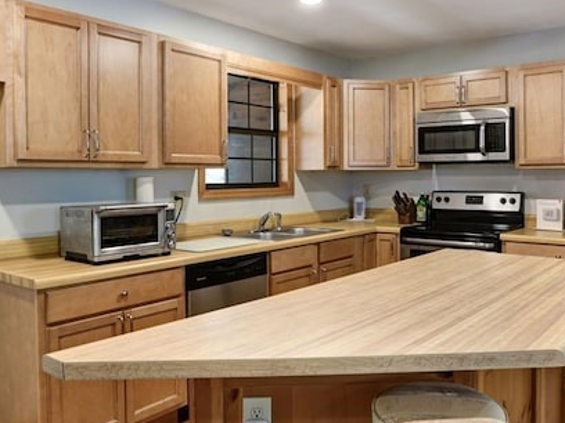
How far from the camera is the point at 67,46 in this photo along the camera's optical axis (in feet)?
8.65

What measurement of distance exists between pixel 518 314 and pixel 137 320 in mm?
1793

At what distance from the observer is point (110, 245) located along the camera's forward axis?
271cm

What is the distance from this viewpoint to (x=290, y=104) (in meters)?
4.34

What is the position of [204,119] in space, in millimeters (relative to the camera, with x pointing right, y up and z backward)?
(-471, 561, -3286)

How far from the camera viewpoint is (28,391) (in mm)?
2402

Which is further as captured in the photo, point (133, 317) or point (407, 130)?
point (407, 130)

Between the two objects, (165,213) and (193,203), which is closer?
(165,213)

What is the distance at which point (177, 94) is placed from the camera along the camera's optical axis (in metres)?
3.12

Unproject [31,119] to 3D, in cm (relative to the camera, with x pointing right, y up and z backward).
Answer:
(-115, 42, -254)

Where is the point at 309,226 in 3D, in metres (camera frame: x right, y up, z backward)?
(0.23, -0.12, -4.44)

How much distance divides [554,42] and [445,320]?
128 inches

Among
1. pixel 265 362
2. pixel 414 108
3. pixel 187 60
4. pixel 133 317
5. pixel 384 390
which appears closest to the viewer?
pixel 265 362

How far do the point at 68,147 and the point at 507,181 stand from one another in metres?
3.21

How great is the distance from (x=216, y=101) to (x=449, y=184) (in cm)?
220

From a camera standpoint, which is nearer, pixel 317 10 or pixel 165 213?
pixel 165 213

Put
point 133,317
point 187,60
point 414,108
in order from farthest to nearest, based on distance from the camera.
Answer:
point 414,108 → point 187,60 → point 133,317

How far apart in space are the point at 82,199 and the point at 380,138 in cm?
244

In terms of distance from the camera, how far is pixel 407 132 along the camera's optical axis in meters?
4.36

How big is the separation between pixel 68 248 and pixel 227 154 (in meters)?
1.34

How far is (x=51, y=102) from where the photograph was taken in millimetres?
2600

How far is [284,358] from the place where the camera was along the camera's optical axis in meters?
1.20

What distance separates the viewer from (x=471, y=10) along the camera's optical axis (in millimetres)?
3433
